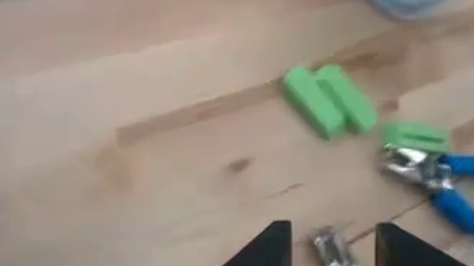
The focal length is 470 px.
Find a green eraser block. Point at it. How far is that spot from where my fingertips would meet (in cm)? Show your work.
Where the fingertips would meet: pixel (335, 241), depth ~ 11.0 cm
Green eraser block: pixel (360, 112), depth ~ 35.4 cm
Forward = object depth - fingertip depth = 35.4 - 11.0 = 24.4 cm
Right of the fingertips ~ 4.2 cm
Down from the fingertips ~ -5.5 cm
Distance = sqrt(forward**2 + right**2 + down**2) = sqrt(24.4**2 + 4.2**2 + (-5.5)**2) = 25.4 cm
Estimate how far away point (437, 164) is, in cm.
38.0
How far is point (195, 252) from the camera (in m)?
0.286
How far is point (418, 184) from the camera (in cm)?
37.6
